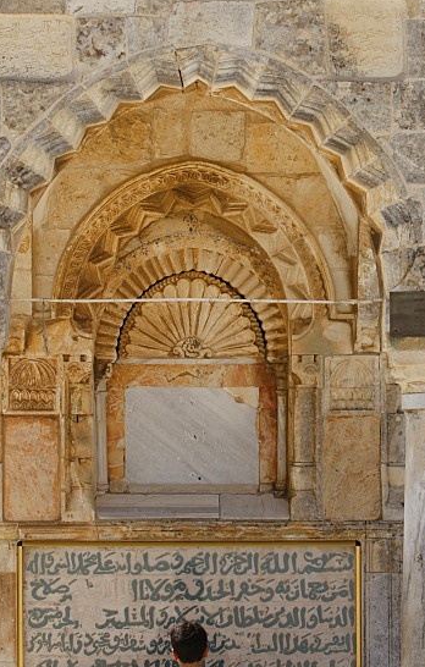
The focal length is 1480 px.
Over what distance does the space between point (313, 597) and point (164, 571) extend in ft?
2.45

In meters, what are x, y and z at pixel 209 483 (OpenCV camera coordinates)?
(-0.02, 0.78, 7.81)

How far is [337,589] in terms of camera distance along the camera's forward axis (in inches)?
289

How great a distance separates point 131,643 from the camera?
737cm

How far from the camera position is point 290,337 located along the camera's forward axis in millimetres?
7477

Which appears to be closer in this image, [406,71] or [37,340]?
[406,71]

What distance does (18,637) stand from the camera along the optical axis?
7317 millimetres

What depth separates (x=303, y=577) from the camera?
7362 millimetres

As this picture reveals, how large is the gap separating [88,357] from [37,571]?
1.08 meters

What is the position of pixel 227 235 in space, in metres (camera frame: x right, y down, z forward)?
(0.08, -0.51, 7.65)

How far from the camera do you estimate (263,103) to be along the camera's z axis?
20.0ft

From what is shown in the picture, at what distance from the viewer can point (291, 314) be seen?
24.5ft

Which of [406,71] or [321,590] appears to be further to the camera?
[321,590]

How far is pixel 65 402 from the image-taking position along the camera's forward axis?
7.44 metres

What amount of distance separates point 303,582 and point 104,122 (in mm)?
2649

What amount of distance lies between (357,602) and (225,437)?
111 centimetres

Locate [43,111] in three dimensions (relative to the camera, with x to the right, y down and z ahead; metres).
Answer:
(-0.67, -0.88, 5.85)

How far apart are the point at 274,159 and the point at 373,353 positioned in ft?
3.59

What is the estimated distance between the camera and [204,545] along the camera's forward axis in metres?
7.35

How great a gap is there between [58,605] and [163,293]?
65.8 inches
